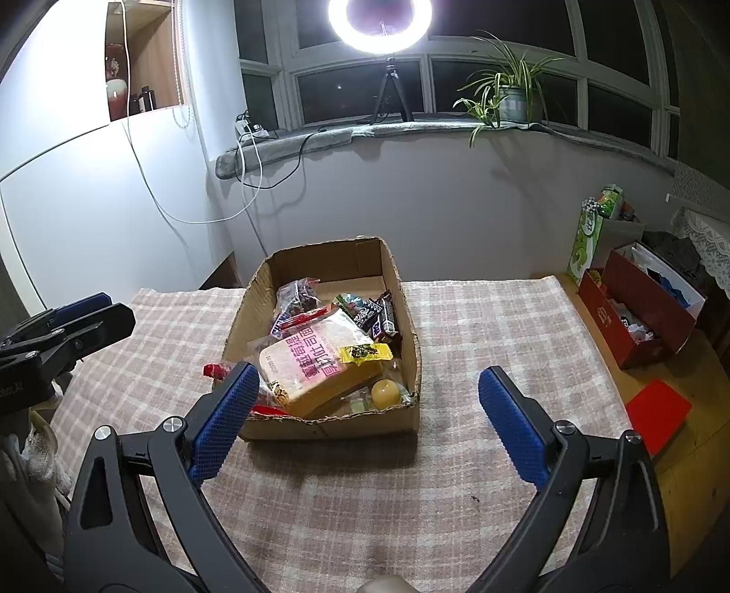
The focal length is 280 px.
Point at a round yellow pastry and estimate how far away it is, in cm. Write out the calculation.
Position in the image: (386, 394)
Opposite edges: (371, 398), (399, 389)
Apparent span = sqrt((399 - 371)^2 + (398 - 389)^2) = 29 px
Actual span ≈ 2.5 cm
Distance = focal length * actual span / apparent span = 280 * 2.5 / 29 = 24.1 cm
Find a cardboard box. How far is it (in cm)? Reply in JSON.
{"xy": [358, 266], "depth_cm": 39.5}
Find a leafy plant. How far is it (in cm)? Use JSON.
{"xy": [520, 75], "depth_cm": 45.0}
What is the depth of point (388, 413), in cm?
17.4
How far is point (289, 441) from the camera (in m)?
0.215
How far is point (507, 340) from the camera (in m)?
0.279
